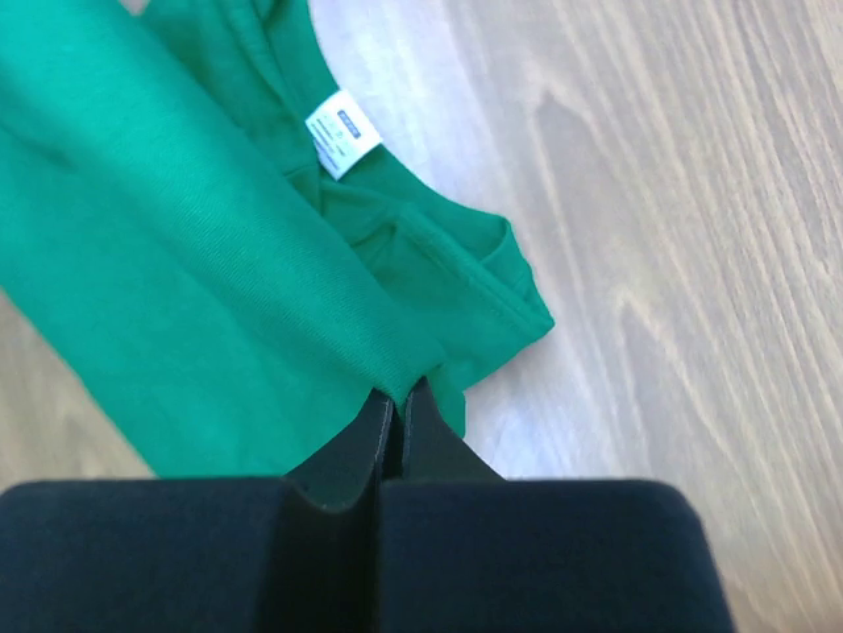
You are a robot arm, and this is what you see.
### Does a 4 centimetres opening suffice to grasp the small white tag located at (344, 135) across its width? Answer yes or no.
yes

